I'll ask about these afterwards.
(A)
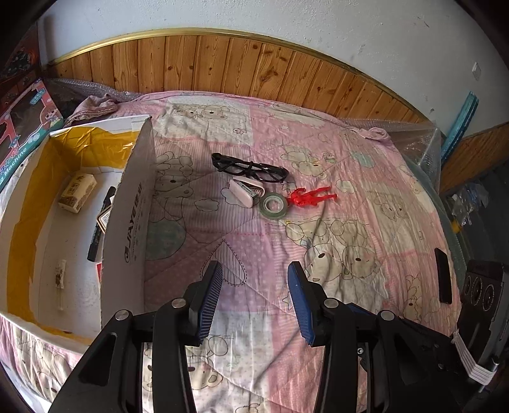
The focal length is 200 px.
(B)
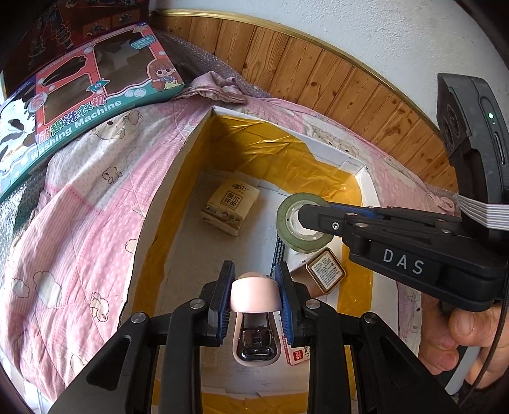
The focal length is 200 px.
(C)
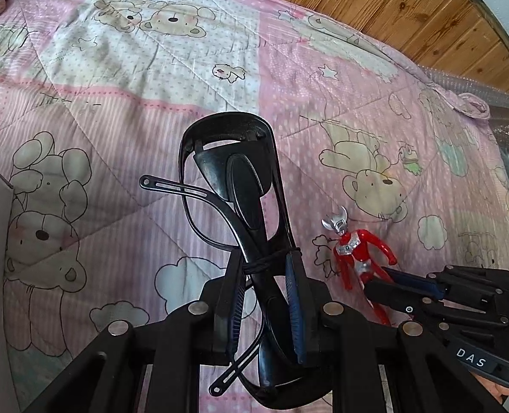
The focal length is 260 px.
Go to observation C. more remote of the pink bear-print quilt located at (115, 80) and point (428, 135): Point (428, 135)
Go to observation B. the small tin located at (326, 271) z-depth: 22 centimeters
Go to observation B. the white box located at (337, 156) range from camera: 24 centimeters
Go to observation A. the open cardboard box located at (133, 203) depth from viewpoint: 20 centimeters
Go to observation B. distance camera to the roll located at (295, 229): 15 centimeters
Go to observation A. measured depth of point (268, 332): 23 centimeters
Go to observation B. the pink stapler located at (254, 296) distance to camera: 8 centimeters
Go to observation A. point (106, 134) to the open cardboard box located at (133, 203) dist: 16 centimeters
